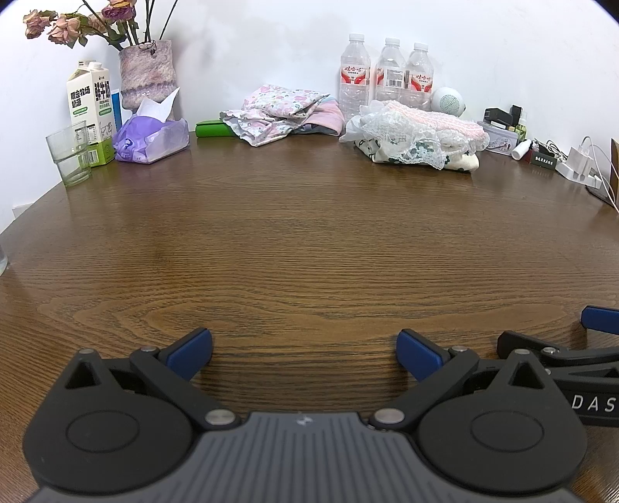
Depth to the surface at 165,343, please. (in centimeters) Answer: About 15.7 cm
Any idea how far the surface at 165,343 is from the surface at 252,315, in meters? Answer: About 0.058 m
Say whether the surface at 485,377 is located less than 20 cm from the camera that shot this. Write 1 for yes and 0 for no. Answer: 1
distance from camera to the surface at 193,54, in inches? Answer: About 20.7 in
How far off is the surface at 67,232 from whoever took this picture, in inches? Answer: About 10.2 in
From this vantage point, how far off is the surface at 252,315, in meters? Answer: About 0.177 m
